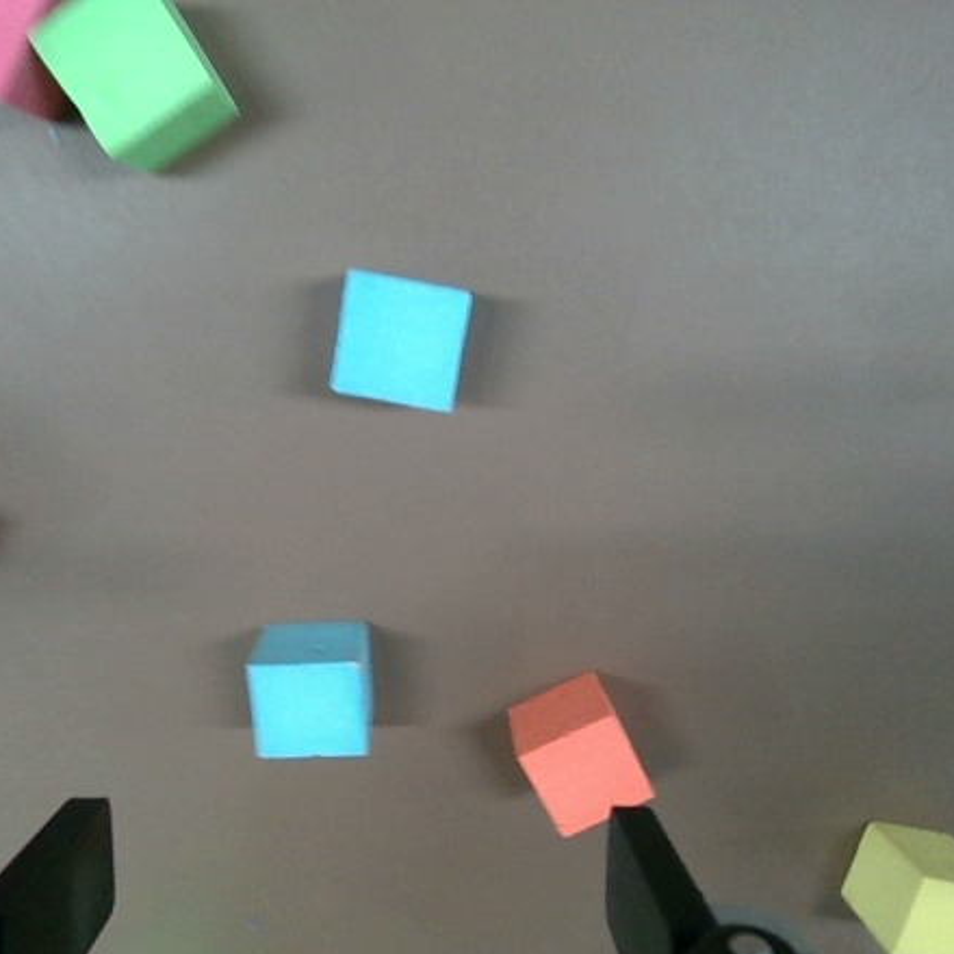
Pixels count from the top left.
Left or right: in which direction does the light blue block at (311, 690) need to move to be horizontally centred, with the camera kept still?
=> right
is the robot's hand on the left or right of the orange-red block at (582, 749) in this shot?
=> left
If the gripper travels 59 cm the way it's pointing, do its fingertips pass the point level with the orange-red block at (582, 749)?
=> Yes.
